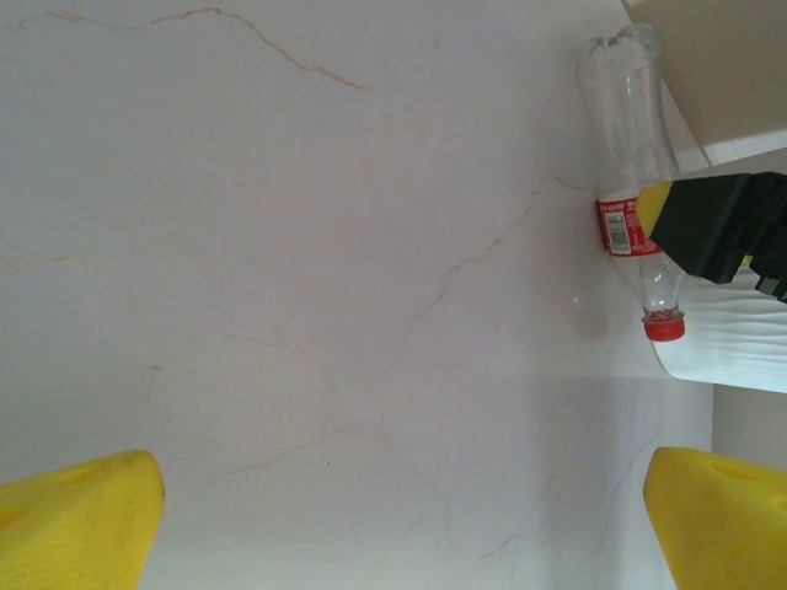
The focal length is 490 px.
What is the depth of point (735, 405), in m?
0.66
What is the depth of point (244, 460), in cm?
17.4
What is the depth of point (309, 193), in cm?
19.9
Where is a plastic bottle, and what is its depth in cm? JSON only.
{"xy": [619, 79], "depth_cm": 32.2}
